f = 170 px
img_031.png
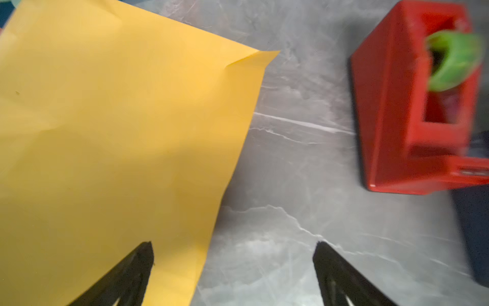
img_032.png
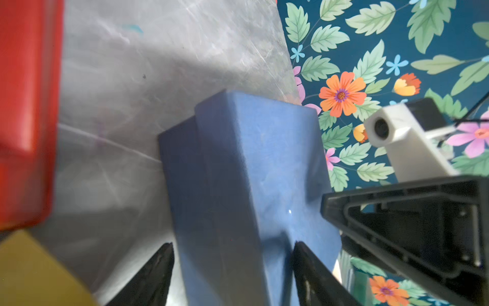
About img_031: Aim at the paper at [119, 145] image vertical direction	Up.
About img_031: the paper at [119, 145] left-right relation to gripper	Left.
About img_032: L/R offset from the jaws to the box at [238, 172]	0.002 m right.
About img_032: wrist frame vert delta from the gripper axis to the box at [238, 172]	0.046 m up.
